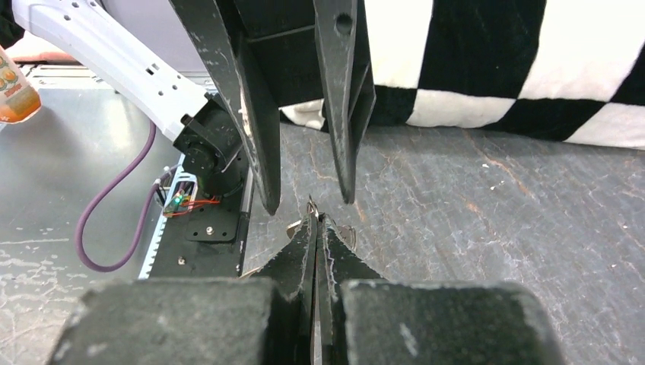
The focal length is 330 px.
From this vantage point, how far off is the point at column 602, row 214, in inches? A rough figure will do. From the lens, the point at column 602, row 214 is about 19 in away.
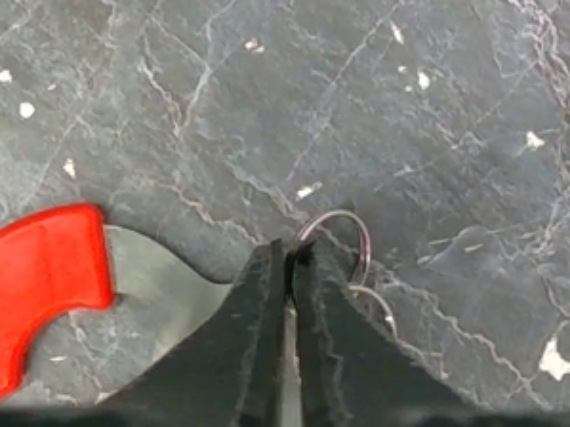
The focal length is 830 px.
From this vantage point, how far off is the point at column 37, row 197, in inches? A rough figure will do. From the lens, the point at column 37, row 197 is about 6 in away.
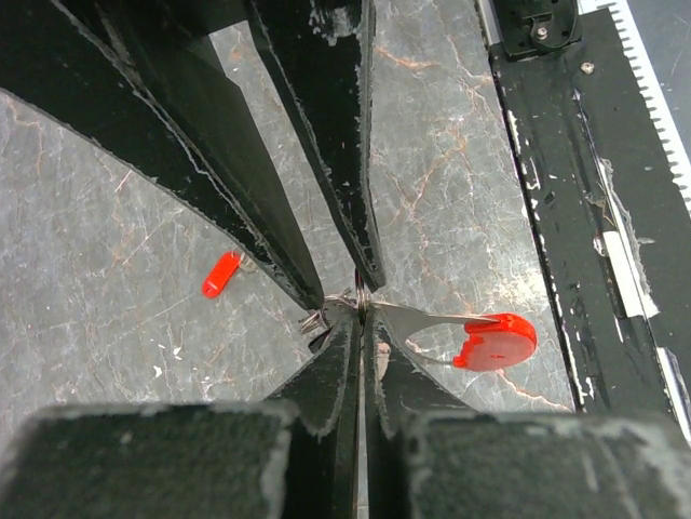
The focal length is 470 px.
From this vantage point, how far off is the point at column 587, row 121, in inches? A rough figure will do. From the lens, the point at column 587, row 121 is about 15 in away.
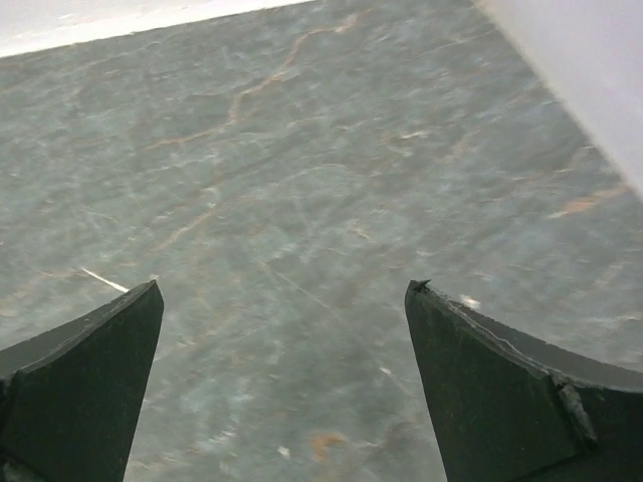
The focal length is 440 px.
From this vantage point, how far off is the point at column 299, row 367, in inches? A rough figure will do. From the lens, the point at column 299, row 367 is about 10 in away.
